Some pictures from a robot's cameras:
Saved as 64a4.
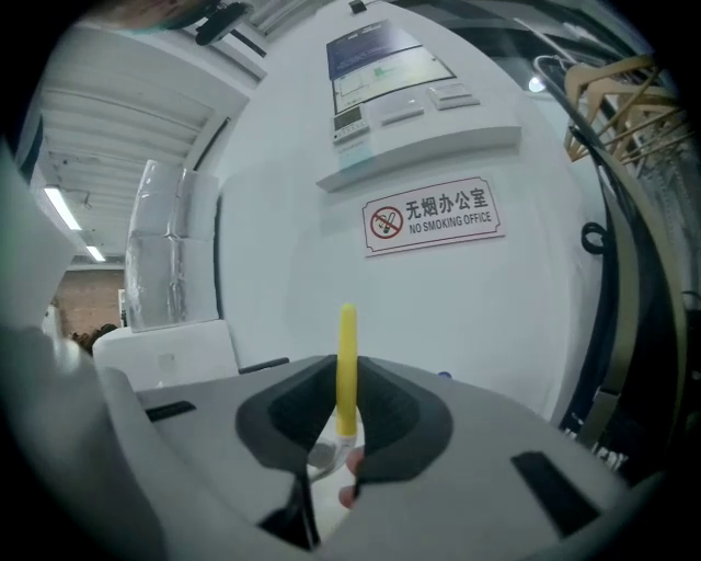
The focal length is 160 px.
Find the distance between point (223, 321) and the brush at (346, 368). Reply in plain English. Straight line: 68.8 cm.
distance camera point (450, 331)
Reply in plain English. 25.1 cm from the camera.
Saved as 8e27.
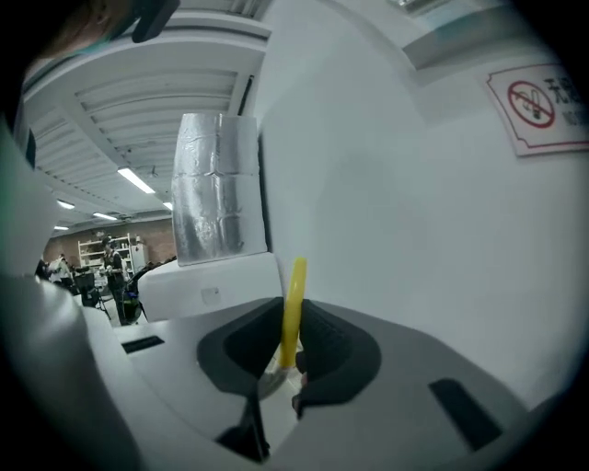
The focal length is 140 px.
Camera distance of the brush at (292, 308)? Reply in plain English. Around 10.0 cm.
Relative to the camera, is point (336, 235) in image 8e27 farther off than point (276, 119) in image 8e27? No.
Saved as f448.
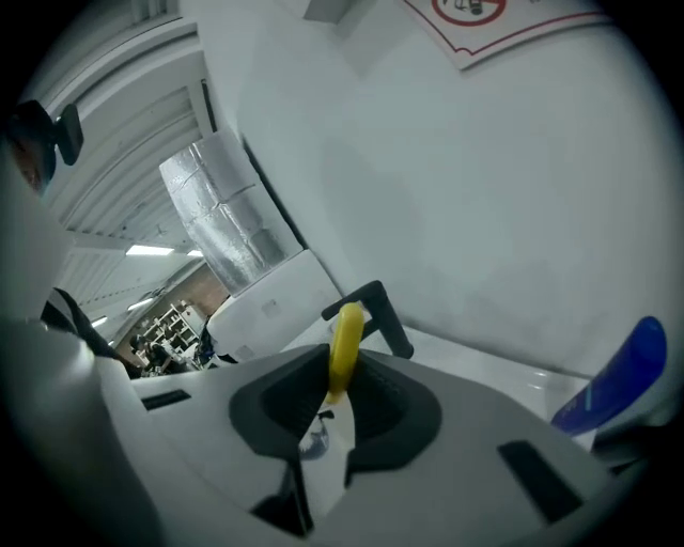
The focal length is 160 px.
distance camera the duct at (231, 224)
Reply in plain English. Estimated at 54.1 cm.
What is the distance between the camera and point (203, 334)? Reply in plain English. Depth: 115.0 cm.
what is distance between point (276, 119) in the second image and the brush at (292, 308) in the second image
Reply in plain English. I'd say 63.5 cm.
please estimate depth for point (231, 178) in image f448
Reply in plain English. The camera is 52.2 cm from point (231, 178) in image f448.
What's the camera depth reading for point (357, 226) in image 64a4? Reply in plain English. Its depth is about 33.7 cm.
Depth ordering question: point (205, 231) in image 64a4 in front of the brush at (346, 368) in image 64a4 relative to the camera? No.
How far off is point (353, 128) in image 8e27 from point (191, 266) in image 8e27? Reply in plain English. Straight line: 59.2 cm.
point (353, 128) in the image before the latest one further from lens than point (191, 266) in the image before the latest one No.
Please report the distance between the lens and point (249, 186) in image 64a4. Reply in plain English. It's 53.4 cm away.
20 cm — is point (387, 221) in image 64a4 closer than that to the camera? No.
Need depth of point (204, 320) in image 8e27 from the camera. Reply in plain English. About 6.1 cm.
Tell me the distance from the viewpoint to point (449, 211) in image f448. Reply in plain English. About 16.8 cm.
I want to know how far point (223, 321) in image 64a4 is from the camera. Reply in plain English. Point (223, 321) in image 64a4 sits about 55.4 cm away.
